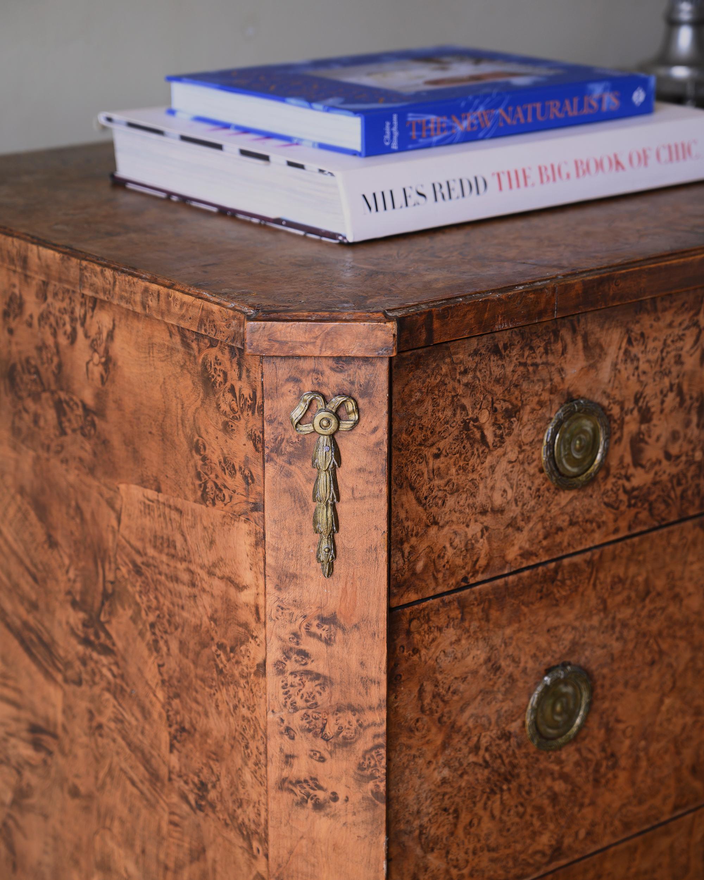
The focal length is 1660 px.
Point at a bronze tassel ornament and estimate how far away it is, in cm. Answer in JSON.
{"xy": [325, 465], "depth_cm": 90.5}
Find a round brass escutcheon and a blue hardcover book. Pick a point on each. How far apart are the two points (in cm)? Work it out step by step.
Round brass escutcheon: at (558, 706), depth ≈ 105.7 cm
Blue hardcover book: at (409, 99), depth ≈ 107.4 cm
Difference across the image ≈ 40.1 cm
Depth difference = 107.4 - 105.7 = 1.7 cm
Total distance = √(difference across the image² + depth difference²) = √(40.1² + 1.7²) = 40.1 cm
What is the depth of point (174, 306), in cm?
93.3
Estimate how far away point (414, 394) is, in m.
0.927
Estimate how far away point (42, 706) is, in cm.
115.2
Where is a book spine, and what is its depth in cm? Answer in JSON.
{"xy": [504, 113], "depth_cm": 109.2}
